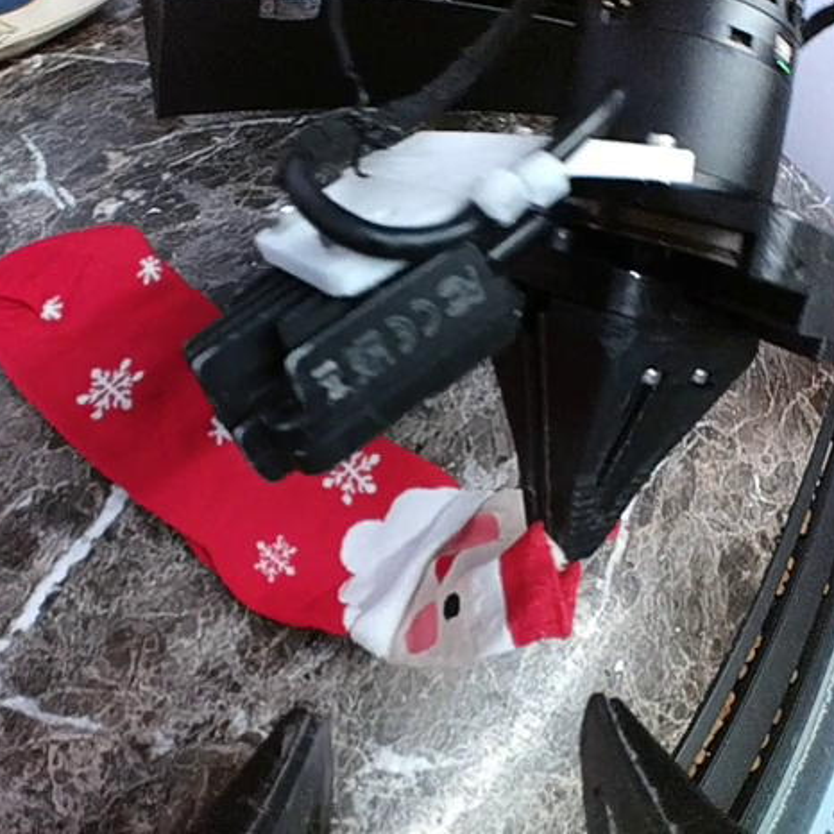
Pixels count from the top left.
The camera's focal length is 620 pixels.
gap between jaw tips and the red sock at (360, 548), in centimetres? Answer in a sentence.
The red sock lies roughly 11.1 cm from the fingertips.
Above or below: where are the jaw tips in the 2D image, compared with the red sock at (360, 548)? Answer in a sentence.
The jaw tips appear below the red sock at (360, 548) in the 2D image.
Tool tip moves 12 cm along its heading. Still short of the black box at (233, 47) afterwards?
Yep.
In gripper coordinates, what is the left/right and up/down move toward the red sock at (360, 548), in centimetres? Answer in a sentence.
The in-plane displacement from the gripper axis to the red sock at (360, 548) amounts to 2.9 cm left and 3.8 cm down.
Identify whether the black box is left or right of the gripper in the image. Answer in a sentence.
For alignment with the black box, the direction of travel is left.
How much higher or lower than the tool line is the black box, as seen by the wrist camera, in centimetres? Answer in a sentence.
Seen from the wrist camera, the black box sits off the gripper axis vertically, at 14.4 cm up.
